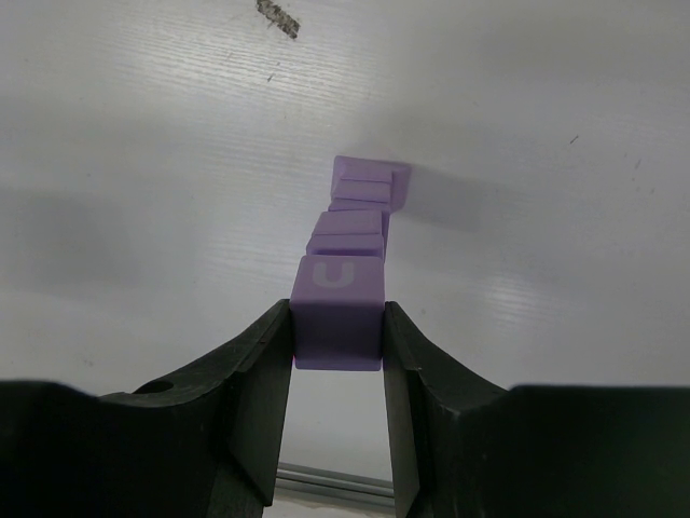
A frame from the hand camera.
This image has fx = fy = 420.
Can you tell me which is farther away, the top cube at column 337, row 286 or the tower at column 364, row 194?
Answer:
The tower.
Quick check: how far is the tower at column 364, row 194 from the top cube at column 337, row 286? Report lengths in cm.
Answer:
9 cm.
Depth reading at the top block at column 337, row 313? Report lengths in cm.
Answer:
13 cm.
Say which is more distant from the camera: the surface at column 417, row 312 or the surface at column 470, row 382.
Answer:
The surface at column 417, row 312.
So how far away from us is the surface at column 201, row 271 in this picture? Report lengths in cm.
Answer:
34 cm.
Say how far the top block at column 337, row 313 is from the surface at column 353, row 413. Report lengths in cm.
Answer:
28 cm.
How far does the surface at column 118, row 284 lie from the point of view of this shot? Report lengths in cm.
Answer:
35 cm.
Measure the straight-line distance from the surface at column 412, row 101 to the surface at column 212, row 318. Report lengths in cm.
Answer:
23 cm.
